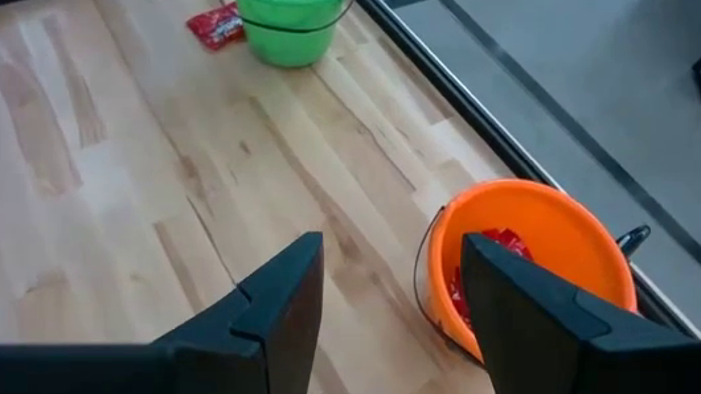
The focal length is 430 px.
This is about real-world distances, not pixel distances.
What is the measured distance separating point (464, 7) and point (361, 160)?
72.33 inches

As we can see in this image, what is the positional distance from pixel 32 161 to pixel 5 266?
4.77 inches

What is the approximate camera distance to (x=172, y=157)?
0.501m

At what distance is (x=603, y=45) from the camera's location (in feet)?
6.671

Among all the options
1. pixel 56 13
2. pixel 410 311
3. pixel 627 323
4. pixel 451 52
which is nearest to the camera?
pixel 627 323

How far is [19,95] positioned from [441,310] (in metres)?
0.545

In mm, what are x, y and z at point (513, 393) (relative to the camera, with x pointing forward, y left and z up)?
(82, -31, -37)

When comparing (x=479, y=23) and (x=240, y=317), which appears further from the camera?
(x=479, y=23)

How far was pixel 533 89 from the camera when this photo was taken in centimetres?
182.7

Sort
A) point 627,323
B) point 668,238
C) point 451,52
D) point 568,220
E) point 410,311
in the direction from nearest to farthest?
1. point 627,323
2. point 568,220
3. point 410,311
4. point 668,238
5. point 451,52

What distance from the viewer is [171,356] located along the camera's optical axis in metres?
0.036

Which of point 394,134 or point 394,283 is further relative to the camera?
point 394,134

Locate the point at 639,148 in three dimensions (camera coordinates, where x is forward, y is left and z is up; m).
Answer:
(1.735, -1.199, 0.200)

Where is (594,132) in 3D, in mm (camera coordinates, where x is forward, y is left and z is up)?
(1746, -1014, 267)

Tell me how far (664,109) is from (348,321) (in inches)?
81.87

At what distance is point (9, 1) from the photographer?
23.34 inches

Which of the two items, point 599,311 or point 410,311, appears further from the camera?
point 410,311

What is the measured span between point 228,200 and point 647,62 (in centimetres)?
228.6

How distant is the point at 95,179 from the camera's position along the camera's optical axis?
0.478 metres

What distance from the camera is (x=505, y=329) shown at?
0.084 m

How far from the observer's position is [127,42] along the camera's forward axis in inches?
22.84

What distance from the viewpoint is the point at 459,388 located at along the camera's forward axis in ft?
1.357

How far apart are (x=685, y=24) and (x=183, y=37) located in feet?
8.735
